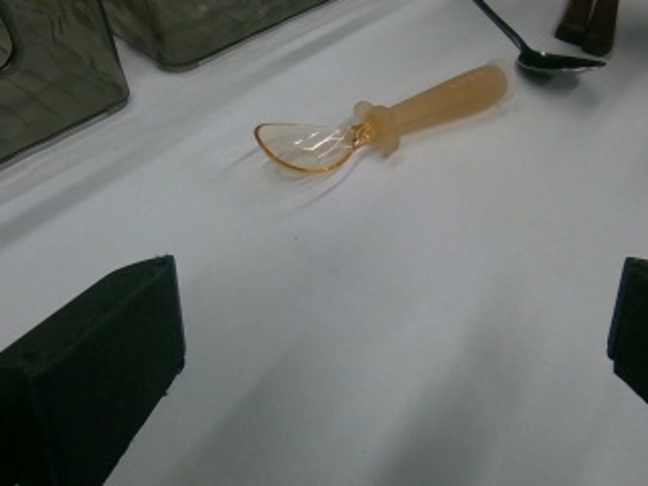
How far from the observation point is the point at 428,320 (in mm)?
138

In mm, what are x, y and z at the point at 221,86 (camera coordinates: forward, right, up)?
(203, -46, 71)

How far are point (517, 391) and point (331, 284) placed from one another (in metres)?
0.065

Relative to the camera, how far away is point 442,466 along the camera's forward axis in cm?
11.3

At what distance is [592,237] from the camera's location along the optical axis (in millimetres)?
164

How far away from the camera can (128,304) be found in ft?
0.235

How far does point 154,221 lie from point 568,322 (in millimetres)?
144

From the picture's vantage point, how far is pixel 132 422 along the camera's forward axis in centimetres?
7.4

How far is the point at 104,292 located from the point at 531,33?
0.283m

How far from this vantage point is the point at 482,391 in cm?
12.6

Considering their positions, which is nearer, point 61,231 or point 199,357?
point 199,357

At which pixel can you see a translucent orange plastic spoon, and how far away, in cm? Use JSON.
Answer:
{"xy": [383, 120], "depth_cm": 18.2}

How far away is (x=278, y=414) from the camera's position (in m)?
0.119

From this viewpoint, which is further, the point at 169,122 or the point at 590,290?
the point at 169,122

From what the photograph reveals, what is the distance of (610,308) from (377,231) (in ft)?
0.281

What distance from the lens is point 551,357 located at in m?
0.133

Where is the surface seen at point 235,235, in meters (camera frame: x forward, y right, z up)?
(0.153, -0.030, 0.002)

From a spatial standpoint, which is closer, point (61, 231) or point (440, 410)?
point (440, 410)
